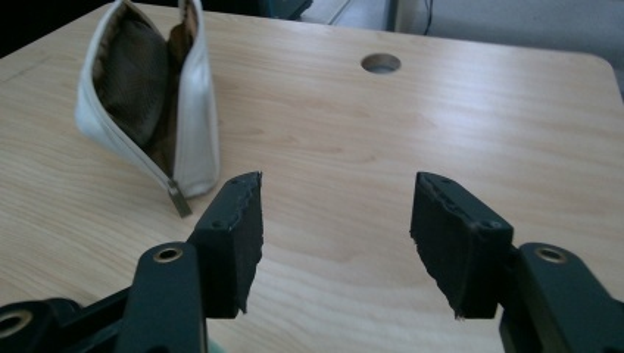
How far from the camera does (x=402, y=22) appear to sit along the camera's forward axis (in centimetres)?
157.5

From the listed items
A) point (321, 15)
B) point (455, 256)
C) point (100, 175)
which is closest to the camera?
point (455, 256)

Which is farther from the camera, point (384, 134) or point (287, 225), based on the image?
point (384, 134)

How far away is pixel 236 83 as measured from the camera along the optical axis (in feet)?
1.299

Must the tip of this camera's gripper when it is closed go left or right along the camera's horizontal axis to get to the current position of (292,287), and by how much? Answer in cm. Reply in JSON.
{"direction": "left", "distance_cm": 2.2}

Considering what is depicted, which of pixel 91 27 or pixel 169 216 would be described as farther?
pixel 91 27

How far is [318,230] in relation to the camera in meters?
0.252

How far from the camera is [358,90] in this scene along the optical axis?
1.207 feet

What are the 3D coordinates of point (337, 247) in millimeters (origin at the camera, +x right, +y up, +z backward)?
(20, -54, -241)

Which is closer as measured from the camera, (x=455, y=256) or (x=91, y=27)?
(x=455, y=256)

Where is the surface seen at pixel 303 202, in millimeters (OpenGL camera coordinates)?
(-6, -22, -271)

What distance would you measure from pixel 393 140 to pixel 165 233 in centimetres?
22.1

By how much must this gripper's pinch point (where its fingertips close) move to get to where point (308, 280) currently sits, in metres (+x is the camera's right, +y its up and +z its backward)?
(-0.011, -0.067, -0.114)

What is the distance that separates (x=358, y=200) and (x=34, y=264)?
26.3cm

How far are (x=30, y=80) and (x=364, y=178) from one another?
18.82 inches

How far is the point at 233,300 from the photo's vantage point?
74 millimetres

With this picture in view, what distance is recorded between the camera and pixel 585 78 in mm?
351

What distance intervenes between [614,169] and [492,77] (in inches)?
6.08

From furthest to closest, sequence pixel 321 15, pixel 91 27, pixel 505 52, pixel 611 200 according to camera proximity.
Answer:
1. pixel 321 15
2. pixel 91 27
3. pixel 505 52
4. pixel 611 200

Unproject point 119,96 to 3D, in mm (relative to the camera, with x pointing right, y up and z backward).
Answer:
(-153, 64, -254)

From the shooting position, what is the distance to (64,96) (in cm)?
40.5

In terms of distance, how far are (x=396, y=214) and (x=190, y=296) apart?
0.722 feet

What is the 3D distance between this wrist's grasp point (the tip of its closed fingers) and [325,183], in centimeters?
17.0

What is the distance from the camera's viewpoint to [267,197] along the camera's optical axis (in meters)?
0.276

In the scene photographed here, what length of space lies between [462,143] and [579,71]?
0.633 ft

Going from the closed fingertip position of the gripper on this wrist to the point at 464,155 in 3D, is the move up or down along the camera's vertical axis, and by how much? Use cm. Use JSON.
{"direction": "up", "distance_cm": 2.6}

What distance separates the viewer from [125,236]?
0.859ft
